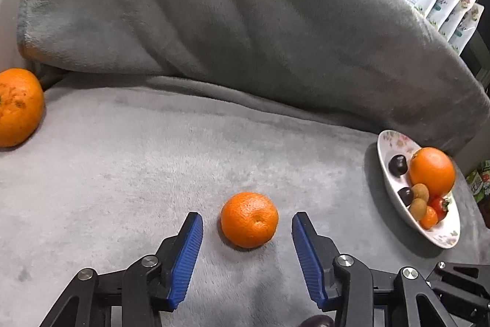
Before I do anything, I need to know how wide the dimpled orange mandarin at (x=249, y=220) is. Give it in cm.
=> 3.7 centimetres
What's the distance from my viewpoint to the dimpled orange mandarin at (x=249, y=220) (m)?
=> 0.132 metres
